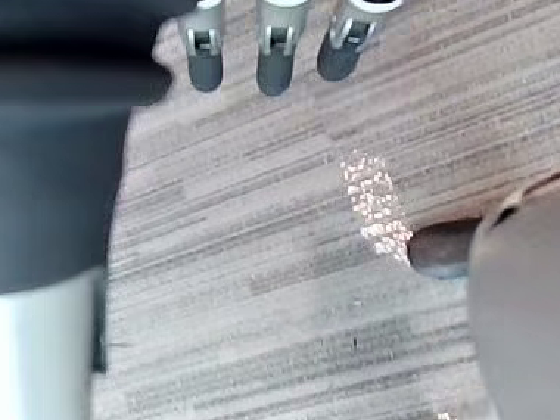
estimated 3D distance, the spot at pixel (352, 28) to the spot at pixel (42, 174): 4.4 inches
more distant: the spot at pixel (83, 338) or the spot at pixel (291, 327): the spot at pixel (291, 327)
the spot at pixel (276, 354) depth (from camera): 23.8 inches
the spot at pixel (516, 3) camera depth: 22.5 inches
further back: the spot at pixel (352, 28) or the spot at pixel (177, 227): the spot at pixel (177, 227)
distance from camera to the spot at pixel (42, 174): 1.9 inches
